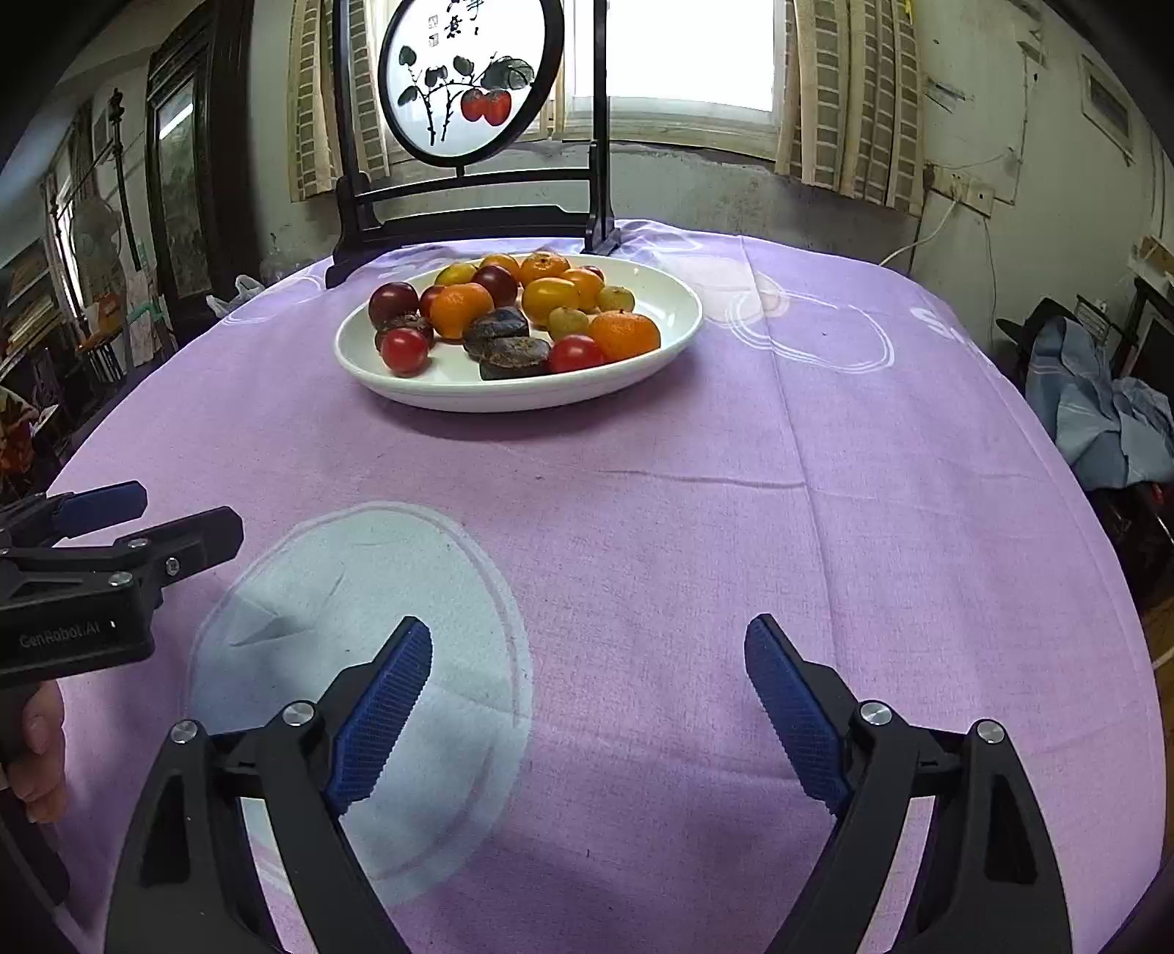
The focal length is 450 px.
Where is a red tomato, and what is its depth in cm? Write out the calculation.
Position in the image: (577, 352)
Edge pixels: (548, 357), (599, 347)
Size in the image = sqrt((599 - 548)^2 + (357 - 347)^2) = 52 px
Actual size: about 2.7 cm
Depth = focal length * actual size / size in the image = 450 * 2.7 / 52 = 23.4 cm
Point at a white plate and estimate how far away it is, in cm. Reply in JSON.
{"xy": [430, 389], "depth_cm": 19.9}
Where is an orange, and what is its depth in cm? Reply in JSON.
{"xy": [454, 310], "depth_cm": 27.7}
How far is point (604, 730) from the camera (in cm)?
12.8
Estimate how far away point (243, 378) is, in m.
0.30
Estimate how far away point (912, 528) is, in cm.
17.7
